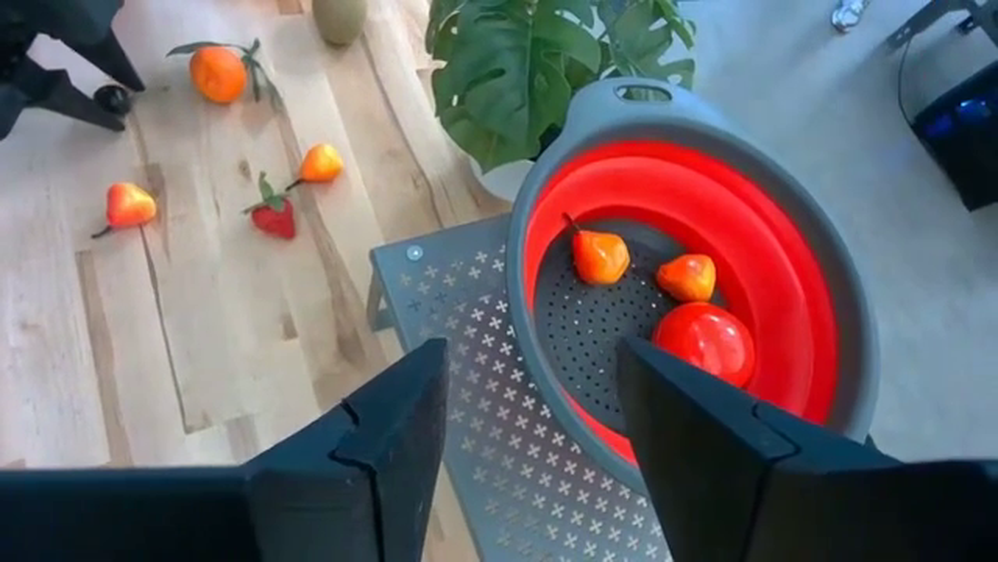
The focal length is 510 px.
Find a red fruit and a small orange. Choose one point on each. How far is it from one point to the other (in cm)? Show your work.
Red fruit: at (702, 334), depth ≈ 27.5 cm
Small orange: at (215, 64), depth ≈ 41.6 cm
Gap across the image ≈ 40.1 cm
Depth gap = 41.6 - 27.5 = 14.1 cm
Total distance = √(gap across the image² + depth gap²) = √(40.1² + 14.1²) = 42.5 cm
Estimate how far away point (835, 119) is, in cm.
213.4
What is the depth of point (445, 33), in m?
0.339
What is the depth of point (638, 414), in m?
0.094
